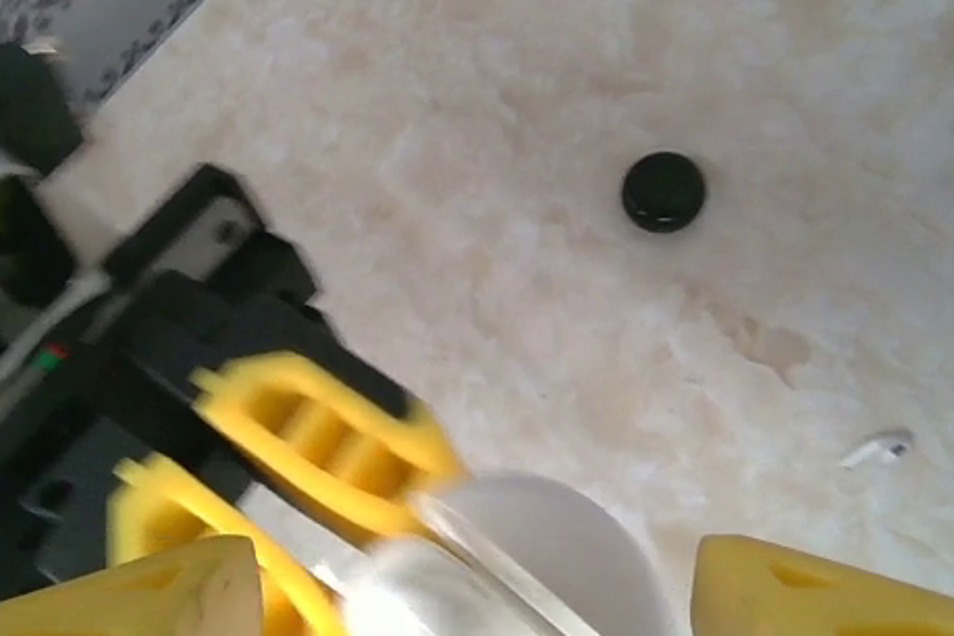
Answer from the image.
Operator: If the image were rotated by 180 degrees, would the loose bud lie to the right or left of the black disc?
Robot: Left.
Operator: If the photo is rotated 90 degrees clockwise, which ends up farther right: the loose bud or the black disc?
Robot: The black disc.
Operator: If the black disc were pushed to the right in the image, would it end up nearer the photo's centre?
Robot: No.
